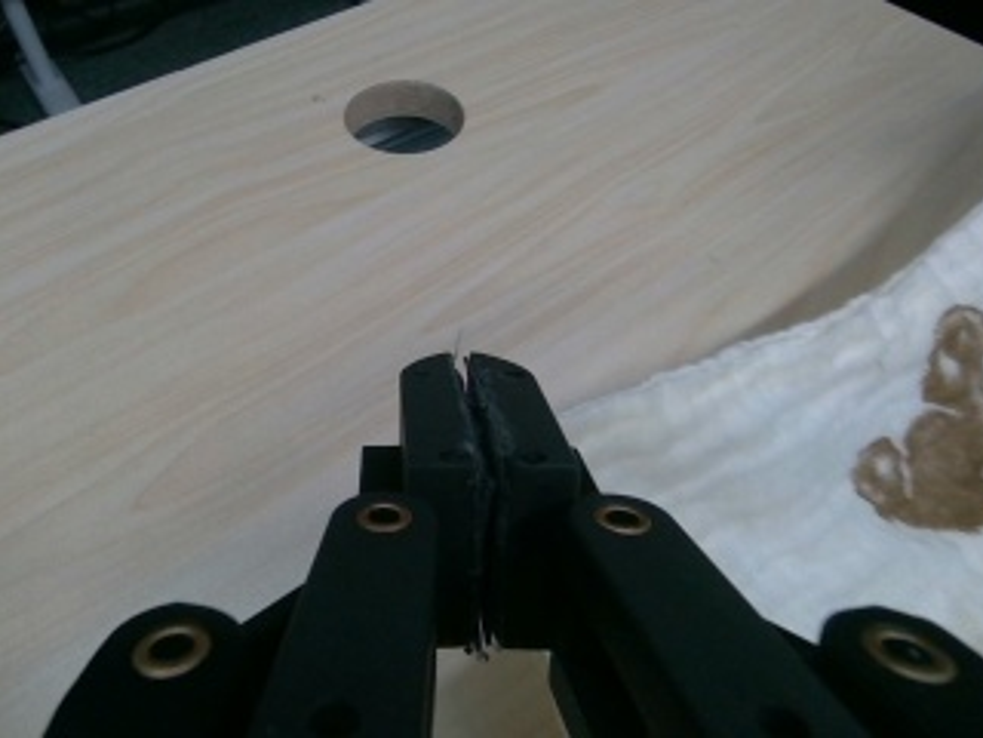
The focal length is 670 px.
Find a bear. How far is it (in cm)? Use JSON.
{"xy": [966, 478], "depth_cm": 18.3}
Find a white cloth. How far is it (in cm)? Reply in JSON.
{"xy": [729, 441], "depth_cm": 18.1}
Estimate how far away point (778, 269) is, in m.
0.231
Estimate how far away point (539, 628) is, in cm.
8.0
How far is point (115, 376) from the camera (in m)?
0.204
